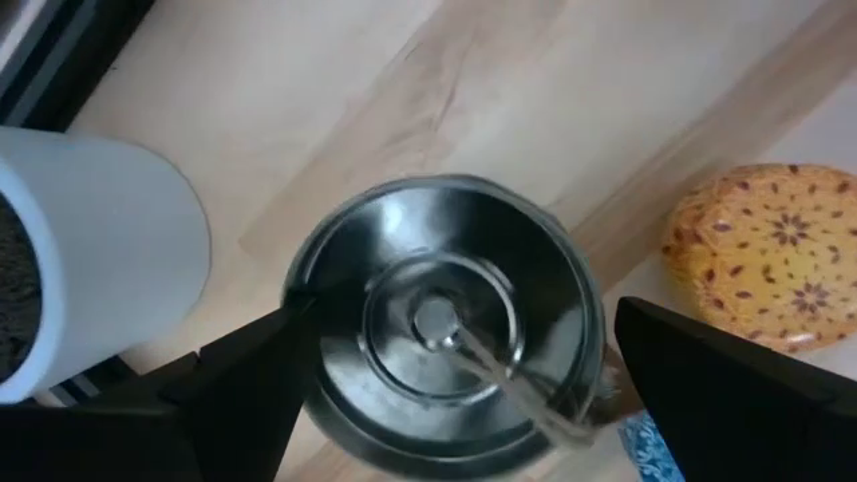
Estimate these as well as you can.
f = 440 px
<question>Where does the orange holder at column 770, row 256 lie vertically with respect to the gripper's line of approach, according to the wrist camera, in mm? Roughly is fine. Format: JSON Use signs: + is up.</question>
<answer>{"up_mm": 7}</answer>
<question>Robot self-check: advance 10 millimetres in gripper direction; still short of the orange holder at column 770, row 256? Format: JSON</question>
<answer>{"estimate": true}</answer>
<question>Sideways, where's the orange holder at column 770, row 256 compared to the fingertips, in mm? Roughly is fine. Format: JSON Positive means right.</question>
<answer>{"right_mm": 95}</answer>
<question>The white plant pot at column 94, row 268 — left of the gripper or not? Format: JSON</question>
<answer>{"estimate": true}</answer>
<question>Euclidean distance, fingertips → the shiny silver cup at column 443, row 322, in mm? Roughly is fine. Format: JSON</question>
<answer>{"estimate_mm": 14}</answer>
